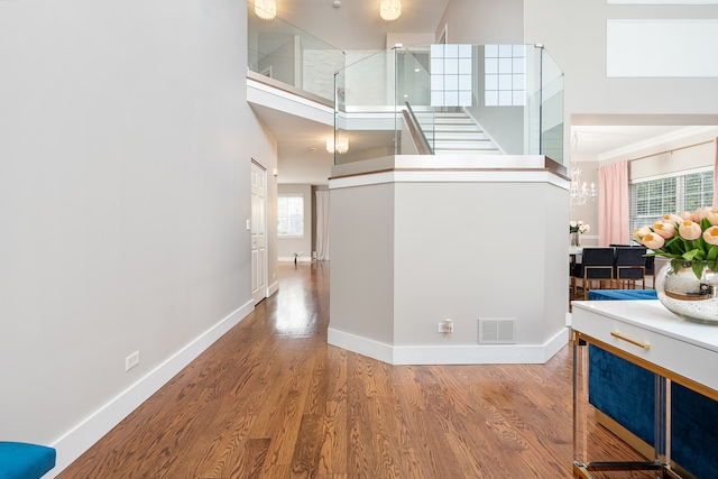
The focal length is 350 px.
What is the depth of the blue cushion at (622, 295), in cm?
193.6
